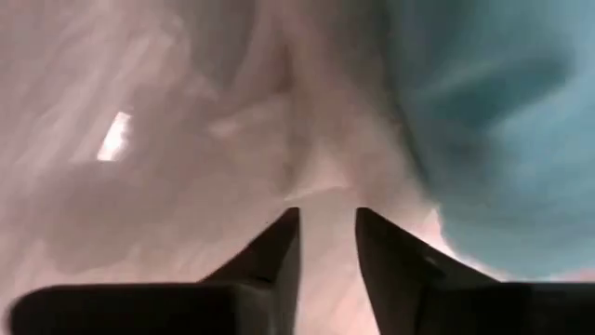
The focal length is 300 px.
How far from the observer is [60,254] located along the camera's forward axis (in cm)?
11.1

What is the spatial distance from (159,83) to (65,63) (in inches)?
1.19

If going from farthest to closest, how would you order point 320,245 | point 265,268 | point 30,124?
point 320,245 > point 30,124 > point 265,268

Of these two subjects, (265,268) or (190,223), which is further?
(190,223)

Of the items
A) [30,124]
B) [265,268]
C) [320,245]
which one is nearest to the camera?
[265,268]

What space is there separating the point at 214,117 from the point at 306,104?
0.133ft

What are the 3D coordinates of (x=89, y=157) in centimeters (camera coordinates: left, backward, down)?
(7.8, -11.1, -0.5)

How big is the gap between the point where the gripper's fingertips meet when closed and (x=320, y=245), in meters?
0.05

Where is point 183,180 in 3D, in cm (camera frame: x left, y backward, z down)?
(4.8, -12.4, 0.4)

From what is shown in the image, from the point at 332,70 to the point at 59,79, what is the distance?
10.4cm

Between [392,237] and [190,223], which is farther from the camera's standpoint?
[190,223]

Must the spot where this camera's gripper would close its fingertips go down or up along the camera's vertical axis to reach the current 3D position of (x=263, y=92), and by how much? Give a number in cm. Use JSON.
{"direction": "up", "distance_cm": 5.3}

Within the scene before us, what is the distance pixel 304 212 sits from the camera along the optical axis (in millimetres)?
146

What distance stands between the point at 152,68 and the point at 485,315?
0.12 m

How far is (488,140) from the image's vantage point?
0.332 feet

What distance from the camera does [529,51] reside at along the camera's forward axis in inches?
3.29

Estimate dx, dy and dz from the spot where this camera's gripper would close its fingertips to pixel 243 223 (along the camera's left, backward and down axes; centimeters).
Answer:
(3.6, -2.7, 0.5)

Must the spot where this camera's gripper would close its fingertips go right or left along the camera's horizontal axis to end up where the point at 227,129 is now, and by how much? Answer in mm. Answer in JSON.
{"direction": "left", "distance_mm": 41}

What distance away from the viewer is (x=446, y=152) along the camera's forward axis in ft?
0.37

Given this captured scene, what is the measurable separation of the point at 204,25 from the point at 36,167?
8.0 cm

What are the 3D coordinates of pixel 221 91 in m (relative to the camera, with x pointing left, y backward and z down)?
(0.033, -0.125, -0.033)

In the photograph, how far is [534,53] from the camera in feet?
0.27

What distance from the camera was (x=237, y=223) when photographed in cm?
13.5

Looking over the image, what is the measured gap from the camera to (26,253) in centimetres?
10.7

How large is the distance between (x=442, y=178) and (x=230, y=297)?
0.11 metres

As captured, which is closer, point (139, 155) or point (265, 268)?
point (265, 268)

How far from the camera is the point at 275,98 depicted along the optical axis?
13.2cm
